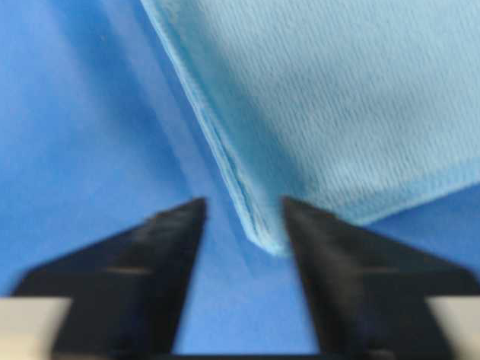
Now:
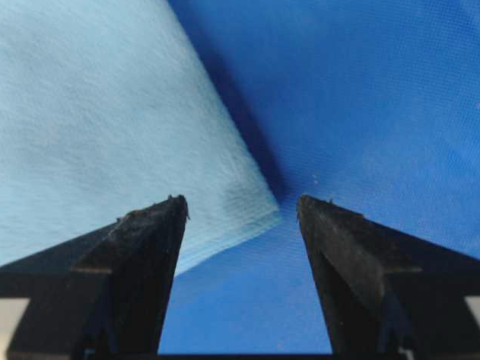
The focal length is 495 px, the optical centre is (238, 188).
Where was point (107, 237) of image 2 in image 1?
on the gripper
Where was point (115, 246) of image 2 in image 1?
on the gripper
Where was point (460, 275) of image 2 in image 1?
on the gripper
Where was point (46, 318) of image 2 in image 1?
on the gripper
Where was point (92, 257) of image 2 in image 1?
on the gripper
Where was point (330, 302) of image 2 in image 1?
on the gripper
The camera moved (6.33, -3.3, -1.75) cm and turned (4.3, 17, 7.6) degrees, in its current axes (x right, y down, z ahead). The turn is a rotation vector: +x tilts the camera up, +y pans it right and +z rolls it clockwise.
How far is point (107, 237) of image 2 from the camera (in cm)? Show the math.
Match in image 1: it moves with the camera, so can't triangulate
Depth: about 10.7 cm
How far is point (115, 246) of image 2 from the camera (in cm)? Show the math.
Match in image 1: it moves with the camera, so can't triangulate
Depth: about 10.2 cm
